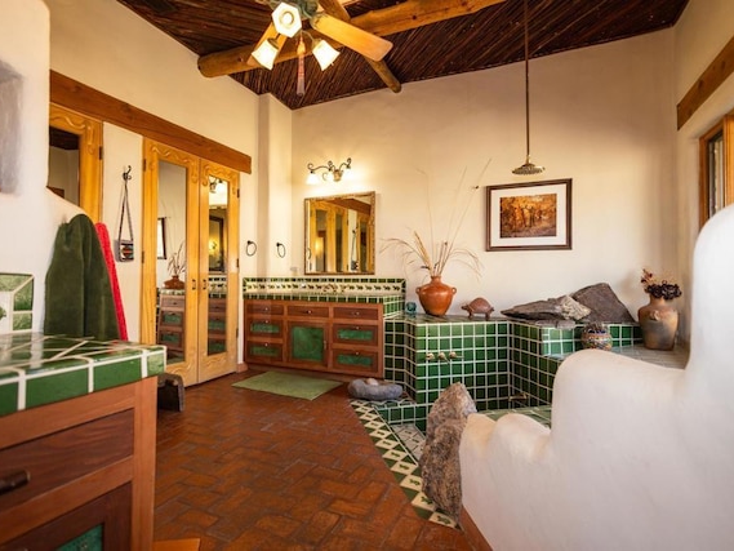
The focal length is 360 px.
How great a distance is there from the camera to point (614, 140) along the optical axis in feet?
11.2

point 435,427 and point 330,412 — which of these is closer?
point 435,427

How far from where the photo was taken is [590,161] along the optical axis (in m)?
3.49

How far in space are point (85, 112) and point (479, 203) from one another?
3574mm

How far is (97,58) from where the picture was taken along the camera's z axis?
9.50 ft

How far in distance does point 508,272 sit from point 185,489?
327 centimetres

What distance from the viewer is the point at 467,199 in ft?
13.0

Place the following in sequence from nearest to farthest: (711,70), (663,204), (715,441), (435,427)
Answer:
1. (715,441)
2. (435,427)
3. (711,70)
4. (663,204)

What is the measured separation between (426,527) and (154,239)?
3098 millimetres

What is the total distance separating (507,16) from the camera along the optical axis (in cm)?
317

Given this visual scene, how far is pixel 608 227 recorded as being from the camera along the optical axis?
342 cm

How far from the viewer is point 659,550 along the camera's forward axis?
27.3 inches

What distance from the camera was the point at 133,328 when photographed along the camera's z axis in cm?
308

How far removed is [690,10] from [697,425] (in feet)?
12.8

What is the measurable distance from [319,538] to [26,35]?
2.22m

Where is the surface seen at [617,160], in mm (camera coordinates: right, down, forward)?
(2402, -1101, 3407)

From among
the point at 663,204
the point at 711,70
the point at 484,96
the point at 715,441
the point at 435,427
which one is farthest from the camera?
the point at 484,96

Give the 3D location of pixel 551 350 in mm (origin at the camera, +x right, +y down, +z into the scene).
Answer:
(1464, 592, 2827)

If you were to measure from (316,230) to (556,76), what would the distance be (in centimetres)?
316

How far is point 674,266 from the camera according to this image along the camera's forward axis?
3198 mm

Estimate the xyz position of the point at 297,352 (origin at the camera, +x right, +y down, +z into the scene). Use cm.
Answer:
(-76, 85, 401)
